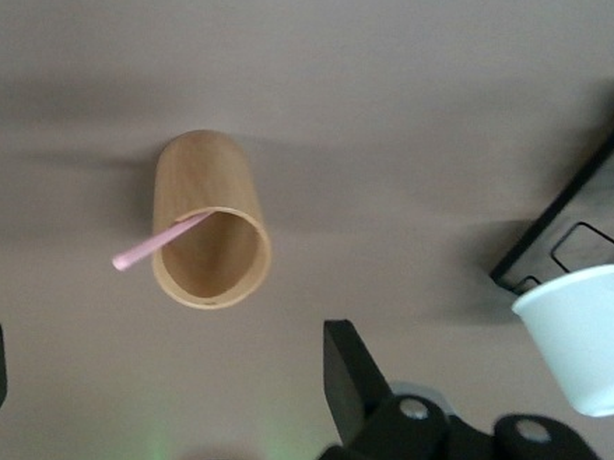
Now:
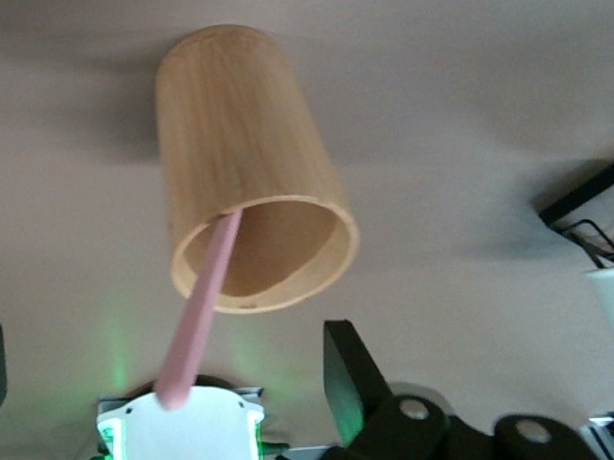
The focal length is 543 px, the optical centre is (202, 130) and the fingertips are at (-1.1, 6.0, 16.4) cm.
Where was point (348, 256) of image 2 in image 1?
[265, 253]
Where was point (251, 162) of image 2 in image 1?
[195, 194]
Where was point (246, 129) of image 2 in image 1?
[197, 179]
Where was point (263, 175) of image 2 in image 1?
[201, 199]
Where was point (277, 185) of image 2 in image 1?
[208, 202]
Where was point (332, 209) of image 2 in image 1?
[243, 216]
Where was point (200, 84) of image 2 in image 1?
[175, 162]
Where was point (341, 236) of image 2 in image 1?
[261, 243]
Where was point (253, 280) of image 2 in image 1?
[216, 288]
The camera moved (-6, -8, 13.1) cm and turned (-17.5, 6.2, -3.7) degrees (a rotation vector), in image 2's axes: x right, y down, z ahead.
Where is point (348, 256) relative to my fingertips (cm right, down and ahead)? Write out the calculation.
Match in image 1: (265, 253)
Lens distortion: small
With the camera's turn undone = (265, 253) rotated by (17.5, -6.2, 3.7) degrees = (202, 87)
Disparity in y = 87 - 256 = -169 px
Pixels from centre = 87 - 130 = -43 px
Depth = (focal length × move down - pixels from centre × move ahead) / disparity = (543 × (-8) - (-43) × 13.1) / (-169) = (-4344 - (-563.3)) / (-169) = -3780.7 / (-169) = 22.4 cm
Right of the camera = (x - centre x) × depth / focal length = (348 - 202) × 22.4 / 543 = 6.0 cm
Down from the camera = (y - centre y) × depth / focal length = (256 - 130) × 22.4 / 543 = 5.2 cm
From the fingertips = (right, down, depth) - fingertips = (6.0, 5.2, 22.4) - (-1.1, 6.0, 16.4) = (7.1, -0.8, 6.0) cm
Between the fingers? no
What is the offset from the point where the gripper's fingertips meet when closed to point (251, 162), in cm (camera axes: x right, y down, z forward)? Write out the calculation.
Match in image 1: (195, 194)
Lens distortion: small
With the camera's turn undone = (195, 194) rotated by (17.5, -6.2, 3.7) degrees = (136, 24)
Disparity in y = 24 - 162 = -138 px
Pixels from centre = 24 - 130 = -106 px
Depth = (focal length × move down - pixels from centre × move ahead) / disparity = (543 × (-8) - (-106) × 13.1) / (-138) = (-4344 - (-1388.6)) / (-138) = -2955.4 / (-138) = 21.4 cm
Right of the camera = (x - centre x) × depth / focal length = (251 - 202) × 21.4 / 543 = 1.9 cm
Down from the camera = (y - centre y) × depth / focal length = (162 - 130) × 21.4 / 543 = 1.3 cm
From the fingertips = (right, down, depth) - fingertips = (1.9, 1.3, 21.4) - (-1.1, 6.0, 16.4) = (3.0, -4.7, 5.0) cm
Between the fingers? no
